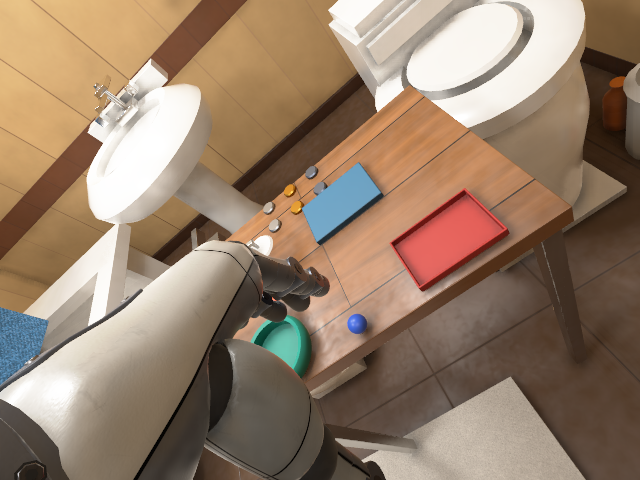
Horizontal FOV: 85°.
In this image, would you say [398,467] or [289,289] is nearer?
[289,289]

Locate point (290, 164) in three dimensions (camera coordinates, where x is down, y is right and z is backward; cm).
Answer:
(-49.0, -19.2, -228.1)

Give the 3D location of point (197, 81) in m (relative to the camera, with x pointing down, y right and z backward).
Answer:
(-0.876, -0.677, -1.942)

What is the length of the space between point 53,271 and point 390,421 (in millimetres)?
2505

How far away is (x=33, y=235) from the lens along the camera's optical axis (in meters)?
2.250

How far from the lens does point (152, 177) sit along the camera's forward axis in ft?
3.643

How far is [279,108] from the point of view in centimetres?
218.3

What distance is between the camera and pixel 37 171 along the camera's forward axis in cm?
200.2

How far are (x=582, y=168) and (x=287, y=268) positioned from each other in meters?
1.309

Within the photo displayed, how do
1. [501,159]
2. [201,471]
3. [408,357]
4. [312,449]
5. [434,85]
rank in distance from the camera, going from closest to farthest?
[312,449] → [501,159] → [434,85] → [408,357] → [201,471]

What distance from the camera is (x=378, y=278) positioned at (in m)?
0.517

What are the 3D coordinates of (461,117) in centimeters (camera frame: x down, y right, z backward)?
(-27.5, 31.8, -78.9)

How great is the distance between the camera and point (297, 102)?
7.193 ft

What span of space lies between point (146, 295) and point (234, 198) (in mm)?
1500

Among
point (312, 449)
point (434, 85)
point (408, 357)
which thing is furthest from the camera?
point (408, 357)

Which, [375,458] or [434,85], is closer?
[434,85]

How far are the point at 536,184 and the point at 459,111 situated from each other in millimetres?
413

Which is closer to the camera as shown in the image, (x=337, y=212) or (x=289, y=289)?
(x=289, y=289)

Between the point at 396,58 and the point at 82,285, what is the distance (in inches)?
68.67

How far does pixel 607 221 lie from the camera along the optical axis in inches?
43.03

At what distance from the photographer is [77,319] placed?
1941mm

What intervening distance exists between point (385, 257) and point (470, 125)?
44.6cm

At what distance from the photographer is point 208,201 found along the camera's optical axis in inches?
57.95
